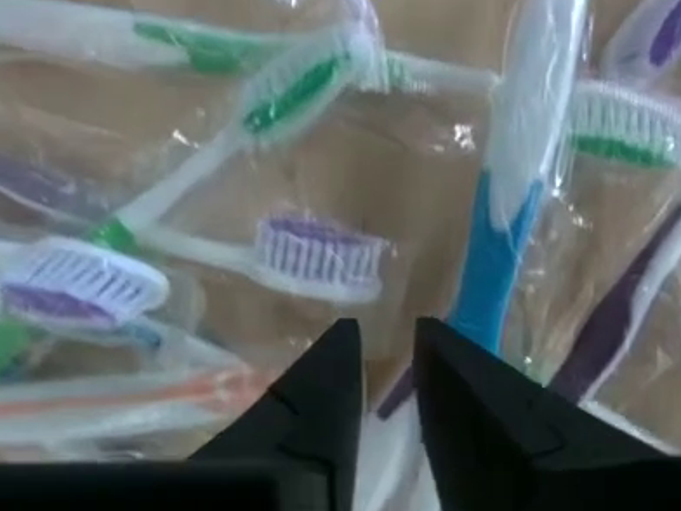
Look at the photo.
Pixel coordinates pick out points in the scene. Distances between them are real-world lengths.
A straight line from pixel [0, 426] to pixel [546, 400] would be 11.8 cm long.
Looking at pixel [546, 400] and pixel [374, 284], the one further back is pixel [374, 284].
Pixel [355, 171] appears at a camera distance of 13.6 cm.
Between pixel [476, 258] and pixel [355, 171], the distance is 3.8 cm.
